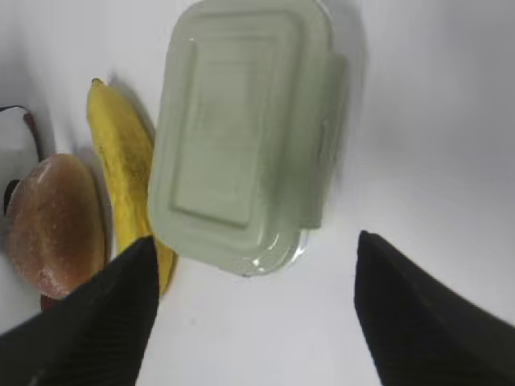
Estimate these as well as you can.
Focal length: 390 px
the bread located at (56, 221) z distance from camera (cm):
28.6
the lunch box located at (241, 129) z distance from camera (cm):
19.7
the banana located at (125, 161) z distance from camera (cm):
27.3
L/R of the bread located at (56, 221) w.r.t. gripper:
left
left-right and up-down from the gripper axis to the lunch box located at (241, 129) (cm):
left: 0.6 and up: 1.4
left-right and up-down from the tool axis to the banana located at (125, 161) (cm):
left: 8.7 and down: 2.9
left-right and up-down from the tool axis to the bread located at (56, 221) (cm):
left: 14.0 and down: 7.3
